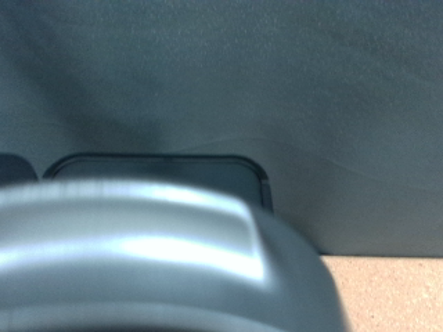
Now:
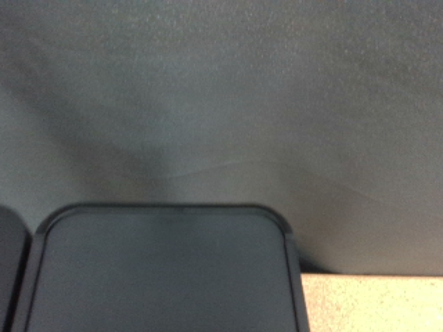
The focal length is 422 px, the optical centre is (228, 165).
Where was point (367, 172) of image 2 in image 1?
[347, 144]
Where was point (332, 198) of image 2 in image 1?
[318, 174]
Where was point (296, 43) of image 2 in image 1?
[275, 18]
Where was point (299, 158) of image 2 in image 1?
[285, 133]
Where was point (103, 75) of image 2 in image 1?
[103, 49]
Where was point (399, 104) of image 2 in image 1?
[370, 74]
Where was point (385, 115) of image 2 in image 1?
[359, 86]
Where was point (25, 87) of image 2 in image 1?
[34, 64]
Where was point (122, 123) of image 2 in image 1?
[121, 97]
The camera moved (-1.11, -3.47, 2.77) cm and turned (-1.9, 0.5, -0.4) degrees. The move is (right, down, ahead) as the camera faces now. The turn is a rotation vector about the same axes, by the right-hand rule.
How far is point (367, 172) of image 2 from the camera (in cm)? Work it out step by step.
Same point in image 1: (347, 144)
Lens distortion: small
With the camera's turn undone = (347, 144) rotated by (1.9, -0.5, 0.4) degrees = (343, 131)
Disparity in y = 131 − 172 = -41 px
Pixels from centre = 131 − 165 = -34 px
Depth = (focal length × move down − pixels from centre × move ahead) ÷ disparity = (422 × (-3.47) − (-34) × 2.77) ÷ (-41) = (-1464.34 − (-94.18)) ÷ (-41) = -1370.16 ÷ (-41) = 33.4 cm
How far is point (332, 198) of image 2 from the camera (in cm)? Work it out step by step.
Same point in image 1: (318, 174)
Lens distortion: small
With the camera's turn undone = (318, 174) rotated by (1.9, -0.5, 0.4) degrees = (314, 161)
Disparity in y = 161 − 198 = -37 px
Pixels from centre = 161 − 165 = -4 px
Depth = (focal length × move down − pixels from centre × move ahead) ÷ disparity = (422 × (-3.47) − (-4) × 2.77) ÷ (-37) = (-1464.34 − (-11.08)) ÷ (-37) = -1453.26 ÷ (-37) = 39.3 cm
